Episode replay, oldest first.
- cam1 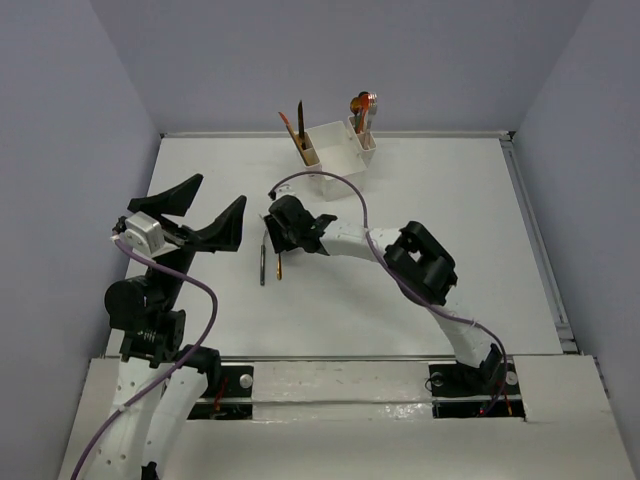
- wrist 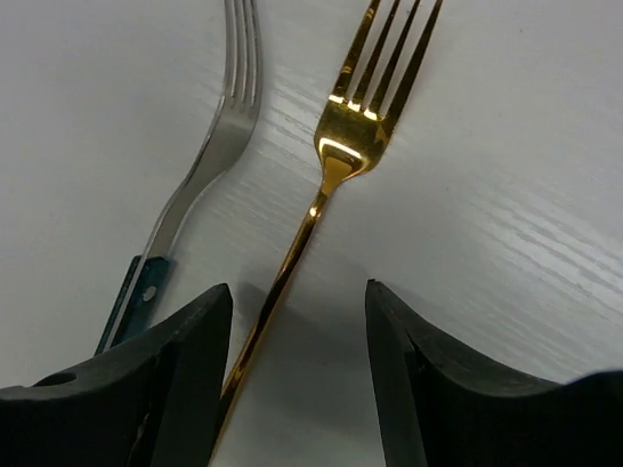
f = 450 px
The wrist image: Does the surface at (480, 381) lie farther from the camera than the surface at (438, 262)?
no
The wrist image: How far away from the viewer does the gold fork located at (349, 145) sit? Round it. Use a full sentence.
The distance from the camera to the gold fork located at (349, 145) is 14 centimeters.
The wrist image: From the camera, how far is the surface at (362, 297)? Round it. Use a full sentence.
From the look of it, the surface at (362, 297) is 15 centimeters from the camera.
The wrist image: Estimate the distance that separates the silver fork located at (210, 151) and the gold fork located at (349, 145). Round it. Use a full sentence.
The distance of the silver fork located at (210, 151) from the gold fork located at (349, 145) is about 4 centimeters.
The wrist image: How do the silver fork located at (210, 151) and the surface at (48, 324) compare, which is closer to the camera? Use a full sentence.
Between the silver fork located at (210, 151) and the surface at (48, 324), the one closer to the camera is the silver fork located at (210, 151).
